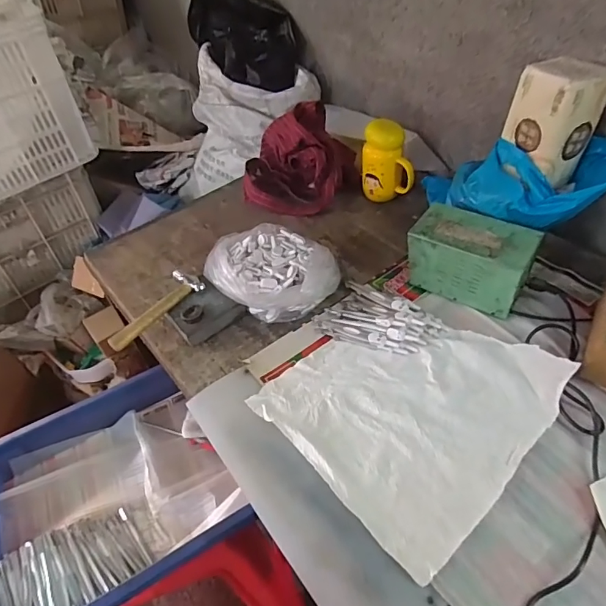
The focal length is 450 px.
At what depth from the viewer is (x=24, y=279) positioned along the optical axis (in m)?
1.13

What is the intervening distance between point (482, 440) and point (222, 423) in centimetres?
30.0

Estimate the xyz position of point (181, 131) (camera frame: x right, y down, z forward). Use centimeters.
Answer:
(-36.9, -51.9, 137.1)

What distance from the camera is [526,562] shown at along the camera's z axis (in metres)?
0.42

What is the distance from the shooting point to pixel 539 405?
528mm

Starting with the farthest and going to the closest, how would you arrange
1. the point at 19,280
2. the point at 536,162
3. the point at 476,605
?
the point at 19,280 → the point at 536,162 → the point at 476,605

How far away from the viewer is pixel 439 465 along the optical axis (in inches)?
19.32

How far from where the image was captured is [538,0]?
594 millimetres

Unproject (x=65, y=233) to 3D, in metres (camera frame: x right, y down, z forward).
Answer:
(-0.598, -0.176, 1.139)

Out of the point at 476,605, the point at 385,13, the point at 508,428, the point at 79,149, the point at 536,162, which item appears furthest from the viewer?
the point at 79,149

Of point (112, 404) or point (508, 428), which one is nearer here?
point (508, 428)

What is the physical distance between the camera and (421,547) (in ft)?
1.42

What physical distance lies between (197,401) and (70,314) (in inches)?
24.16

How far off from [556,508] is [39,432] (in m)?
0.69

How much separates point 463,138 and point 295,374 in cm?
51.5

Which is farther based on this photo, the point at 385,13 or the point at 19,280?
the point at 19,280

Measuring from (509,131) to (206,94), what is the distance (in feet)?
2.09

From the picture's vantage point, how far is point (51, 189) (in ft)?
3.49

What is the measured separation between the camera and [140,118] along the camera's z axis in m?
1.36

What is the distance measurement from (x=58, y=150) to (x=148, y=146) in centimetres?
33.3

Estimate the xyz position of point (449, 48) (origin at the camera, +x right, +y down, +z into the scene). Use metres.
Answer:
(0.235, -0.406, 0.724)

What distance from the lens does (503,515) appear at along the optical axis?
0.45m

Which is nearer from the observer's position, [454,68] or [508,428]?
[508,428]
